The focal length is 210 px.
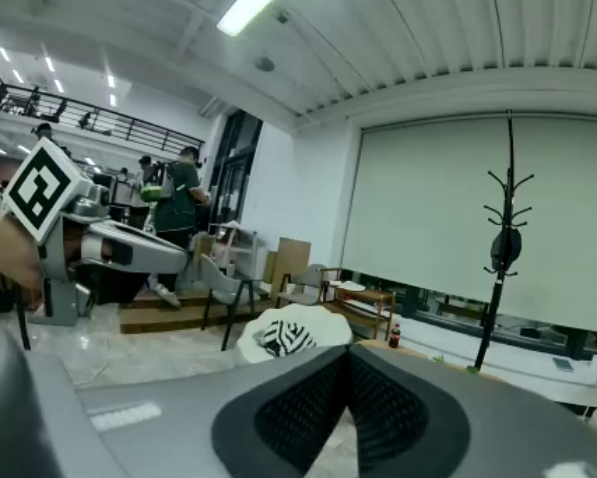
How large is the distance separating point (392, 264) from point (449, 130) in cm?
148.0

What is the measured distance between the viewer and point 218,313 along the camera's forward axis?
7.041ft

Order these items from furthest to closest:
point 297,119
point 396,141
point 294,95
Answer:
point 297,119 → point 294,95 → point 396,141

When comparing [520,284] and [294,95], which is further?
[294,95]

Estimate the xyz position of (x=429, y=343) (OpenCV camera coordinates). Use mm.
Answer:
(1038, 874, 1407)

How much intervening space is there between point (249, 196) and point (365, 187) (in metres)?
2.28

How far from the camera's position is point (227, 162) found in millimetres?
5805

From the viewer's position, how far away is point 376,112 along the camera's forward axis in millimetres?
2032

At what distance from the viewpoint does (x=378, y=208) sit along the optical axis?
2.14 m

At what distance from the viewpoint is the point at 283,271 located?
2849 millimetres

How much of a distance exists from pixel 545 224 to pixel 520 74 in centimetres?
130.1

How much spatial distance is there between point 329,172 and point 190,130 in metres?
6.54

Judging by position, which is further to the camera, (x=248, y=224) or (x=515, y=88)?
(x=248, y=224)

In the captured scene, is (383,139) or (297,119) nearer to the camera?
(383,139)

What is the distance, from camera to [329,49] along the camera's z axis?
159.2 cm

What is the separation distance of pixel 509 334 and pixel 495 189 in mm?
1307

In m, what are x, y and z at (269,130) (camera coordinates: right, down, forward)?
(-0.589, -1.950, 3.702)

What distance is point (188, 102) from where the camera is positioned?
6.42 meters

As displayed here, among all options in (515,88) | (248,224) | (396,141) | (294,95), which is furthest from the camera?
(248,224)

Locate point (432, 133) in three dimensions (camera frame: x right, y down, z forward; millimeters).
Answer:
(1298, -1094, 1724)

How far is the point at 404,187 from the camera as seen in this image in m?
1.92

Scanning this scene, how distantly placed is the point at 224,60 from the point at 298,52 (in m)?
0.86

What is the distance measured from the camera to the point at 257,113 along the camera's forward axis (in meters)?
2.68
